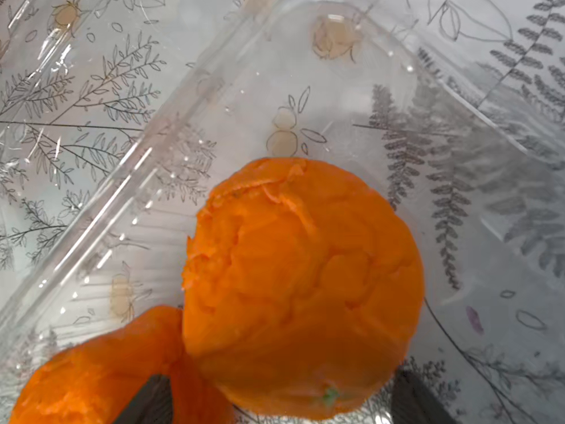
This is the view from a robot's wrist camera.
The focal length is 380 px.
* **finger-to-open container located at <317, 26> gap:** 12 cm
